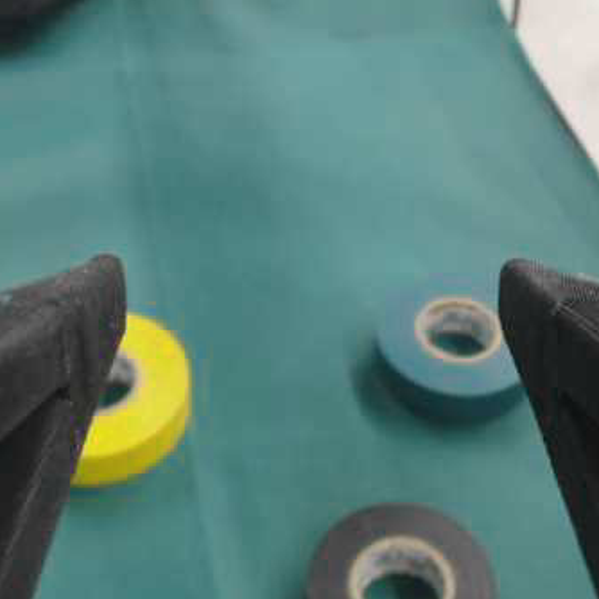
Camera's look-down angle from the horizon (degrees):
47
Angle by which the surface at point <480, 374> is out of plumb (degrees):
89
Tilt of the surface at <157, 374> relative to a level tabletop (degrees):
1
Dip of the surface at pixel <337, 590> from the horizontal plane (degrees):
5
